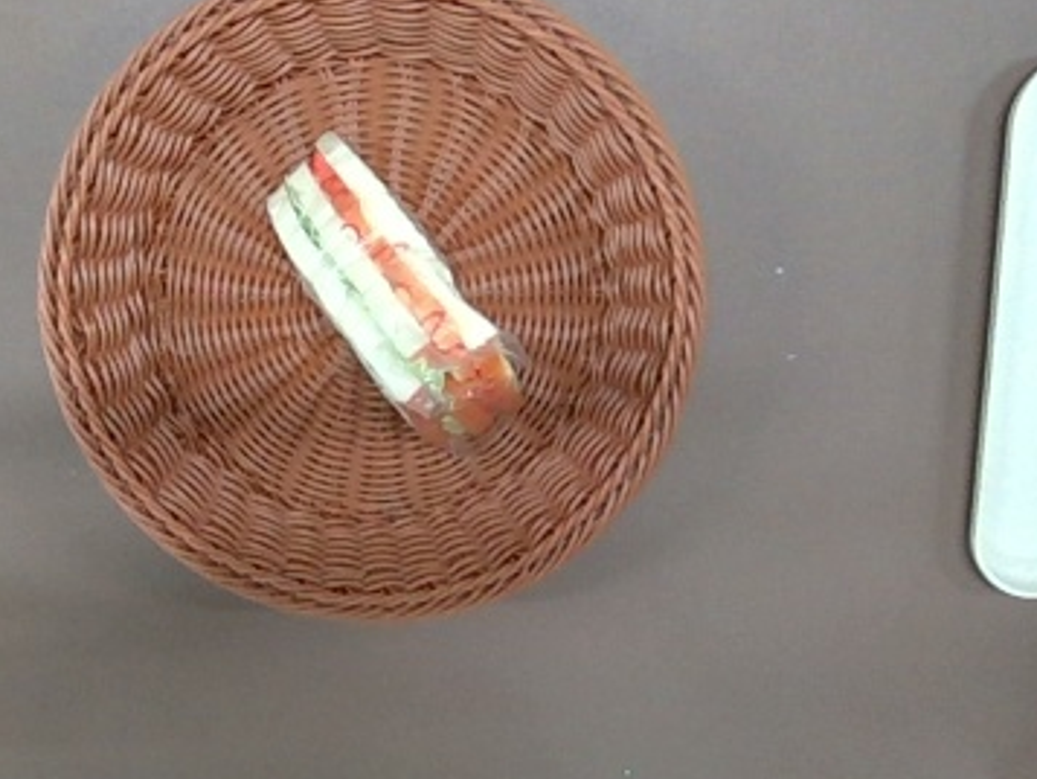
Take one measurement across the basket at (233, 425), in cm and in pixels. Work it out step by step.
Real size ≈ 28.9 cm
Opposite edges: (42, 286), (701, 286)
Size in the image = 701 − 42 = 659 px
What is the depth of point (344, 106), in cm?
51.7
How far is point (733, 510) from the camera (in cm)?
57.0
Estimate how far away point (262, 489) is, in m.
0.557
